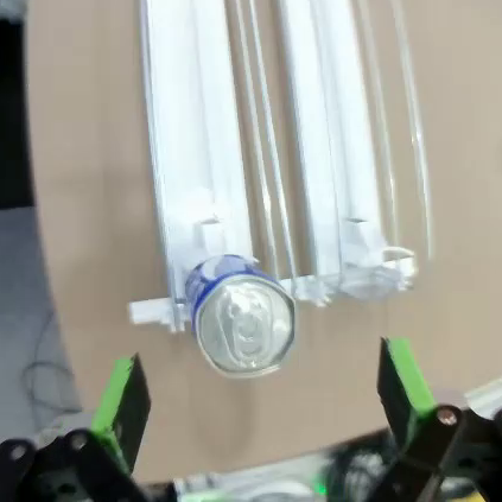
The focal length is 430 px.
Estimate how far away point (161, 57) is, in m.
0.315
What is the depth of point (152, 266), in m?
0.331
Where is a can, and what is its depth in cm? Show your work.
Location: (241, 311)
Edge pixels: (193, 326), (295, 303)
Apparent size = sqrt((295 - 193)^2 + (326 - 303)^2) = 105 px
Actual size: about 5.1 cm
Distance from the camera = focal length * actual size / apparent size = 430 * 5.1 / 105 = 20.9 cm
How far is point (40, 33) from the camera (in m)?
0.295
